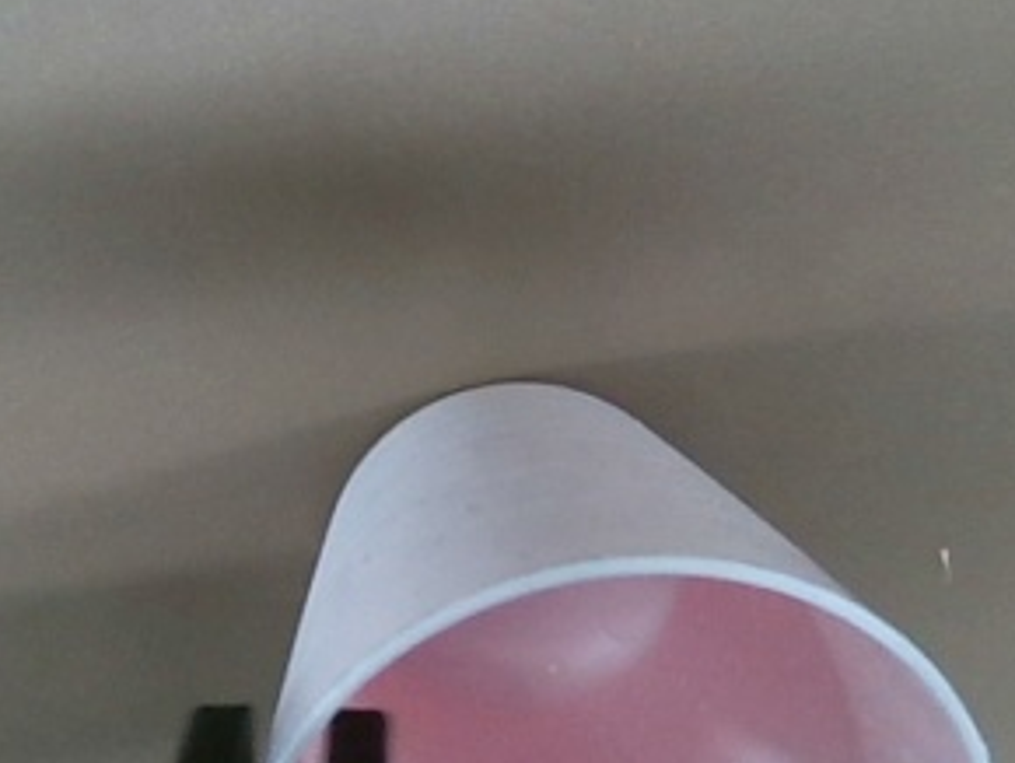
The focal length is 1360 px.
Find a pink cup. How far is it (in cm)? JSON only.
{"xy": [638, 701], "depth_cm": 21.1}
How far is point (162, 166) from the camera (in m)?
0.195
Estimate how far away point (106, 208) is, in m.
0.196
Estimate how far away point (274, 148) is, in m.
0.195
